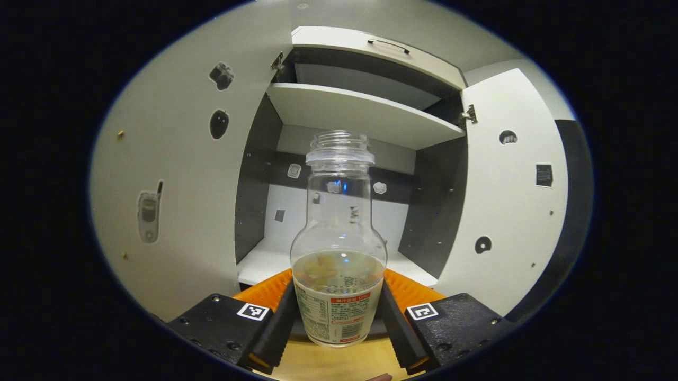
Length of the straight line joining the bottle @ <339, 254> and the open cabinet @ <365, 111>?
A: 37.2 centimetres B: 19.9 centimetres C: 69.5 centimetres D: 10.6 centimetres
A
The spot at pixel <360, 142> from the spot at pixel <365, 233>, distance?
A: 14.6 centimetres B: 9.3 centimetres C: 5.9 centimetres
C
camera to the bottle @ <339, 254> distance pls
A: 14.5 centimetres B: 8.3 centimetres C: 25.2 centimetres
B
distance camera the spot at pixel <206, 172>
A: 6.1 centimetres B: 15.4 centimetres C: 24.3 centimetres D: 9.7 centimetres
B
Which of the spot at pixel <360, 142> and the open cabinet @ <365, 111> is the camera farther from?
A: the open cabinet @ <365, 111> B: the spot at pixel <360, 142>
A
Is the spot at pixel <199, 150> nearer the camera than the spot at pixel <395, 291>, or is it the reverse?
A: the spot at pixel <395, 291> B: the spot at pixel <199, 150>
A
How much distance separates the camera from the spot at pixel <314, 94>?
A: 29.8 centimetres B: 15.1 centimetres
A
